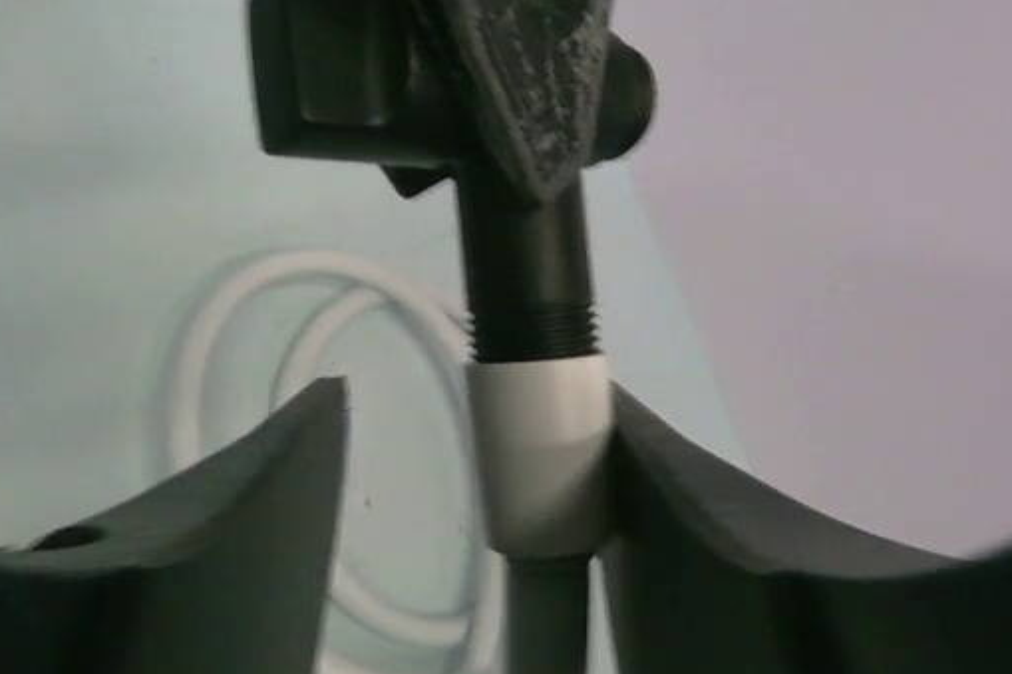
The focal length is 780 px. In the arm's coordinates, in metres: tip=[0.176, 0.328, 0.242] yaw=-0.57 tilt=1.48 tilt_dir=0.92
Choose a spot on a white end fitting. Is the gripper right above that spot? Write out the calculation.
White end fitting: pixel (541, 412)
Where the gripper would land: (68, 584)
Offset right in the image ≈ -0.013 m (measured parallel to the ground, though from here the point appears right of the landing spot)
Offset up in the image ≈ -0.019 m (measured parallel to the ground, though from here the point appears above the landing spot)
Image right, in the arm's axes = (cos(yaw), sin(yaw)) = (cos(-0.57), sin(-0.57)) = (0.842, -0.540)
Image up, in the arm's axes = (-sin(yaw), cos(yaw)) = (0.540, 0.842)
Move = offset right · image right + offset up · image up = -0.013 · (0.842, -0.540) + (-0.019) · (0.540, 0.842) = (-0.021, -0.009) m
Goal = tip + move = (0.176, 0.328) + (-0.021, -0.009) = (0.155, 0.319) m
Distance to move = √((-0.021)² + (-0.009)²) = 0.023 m
Lined up (within 0.02 m)? 0.023 ≥ 0.02, so no
